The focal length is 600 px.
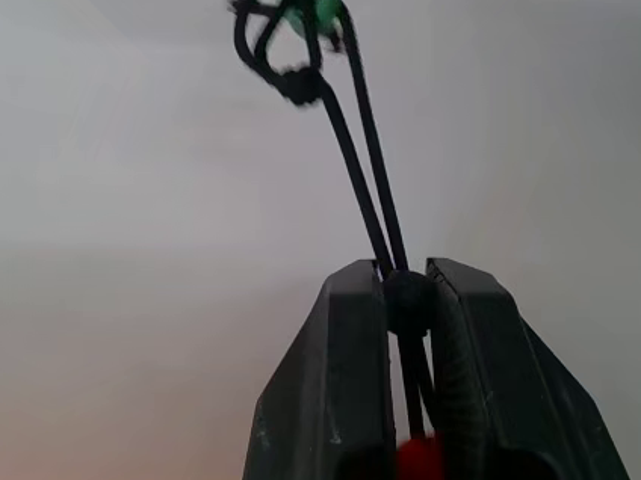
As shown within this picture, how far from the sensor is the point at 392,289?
0.091 meters

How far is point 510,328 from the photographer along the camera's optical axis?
73mm

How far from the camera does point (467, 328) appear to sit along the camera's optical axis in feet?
0.242

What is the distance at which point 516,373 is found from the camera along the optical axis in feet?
0.220

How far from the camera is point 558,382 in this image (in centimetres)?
6.8

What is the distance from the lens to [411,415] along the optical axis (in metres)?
0.097

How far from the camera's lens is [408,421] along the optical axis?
0.098 meters

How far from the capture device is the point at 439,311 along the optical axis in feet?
0.286

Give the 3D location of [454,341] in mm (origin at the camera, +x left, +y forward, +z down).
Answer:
(-17, 76, 13)

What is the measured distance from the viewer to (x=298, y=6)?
0.353 feet

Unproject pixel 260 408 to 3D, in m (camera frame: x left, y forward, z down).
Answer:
(0.007, 0.069, 0.019)

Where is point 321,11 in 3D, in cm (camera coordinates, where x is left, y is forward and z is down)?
(0.0, 10.6, -4.1)
